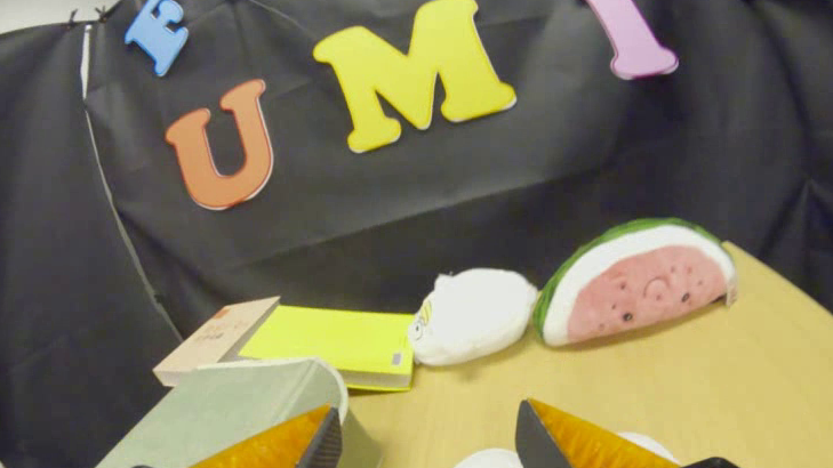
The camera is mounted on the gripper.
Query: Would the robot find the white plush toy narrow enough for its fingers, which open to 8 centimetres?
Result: nope
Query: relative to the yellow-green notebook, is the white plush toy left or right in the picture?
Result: right
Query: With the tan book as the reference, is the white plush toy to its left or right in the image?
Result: right
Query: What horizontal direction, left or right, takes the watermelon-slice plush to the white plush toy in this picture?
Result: left
